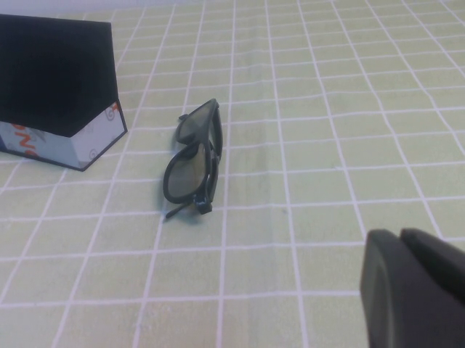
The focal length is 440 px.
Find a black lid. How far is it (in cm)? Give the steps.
Position in the image: (59, 75)
Edge pixels: (59, 19), (59, 134)
Apparent size = 134 - 19 = 115 px
Actual size ≈ 10.7 cm
Distance from the camera = focal length * actual size / apparent size = 440 * 10.7 / 115 = 40.9 cm
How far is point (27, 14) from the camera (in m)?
0.757
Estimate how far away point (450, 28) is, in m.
0.549
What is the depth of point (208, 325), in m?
0.263
